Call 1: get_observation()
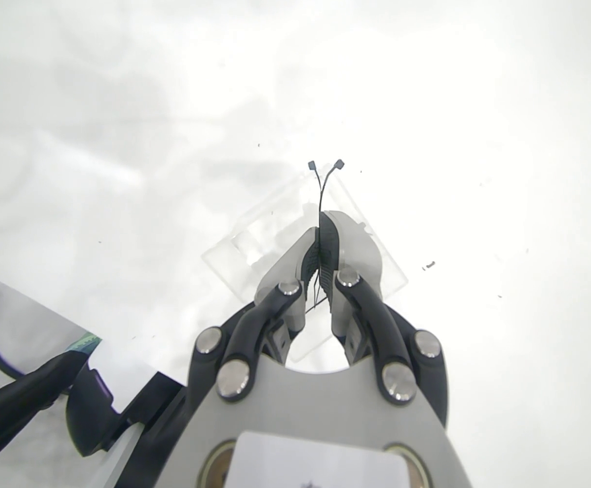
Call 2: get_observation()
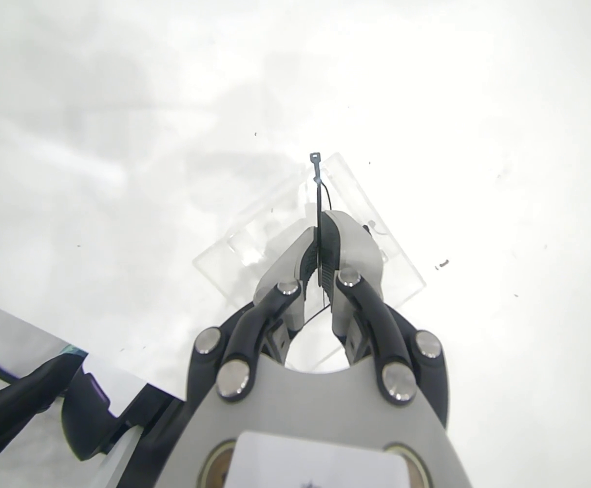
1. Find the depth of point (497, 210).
I'd estimate 0.148 m.
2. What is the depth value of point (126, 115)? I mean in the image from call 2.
That's 0.133 m.
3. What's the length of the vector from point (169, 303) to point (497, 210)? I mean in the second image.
~0.251 m
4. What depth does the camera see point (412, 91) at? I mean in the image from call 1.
0.141 m from the camera.
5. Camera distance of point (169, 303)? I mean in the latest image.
Maybe 0.165 m.
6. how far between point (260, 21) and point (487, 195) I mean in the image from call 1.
roughly 0.211 m
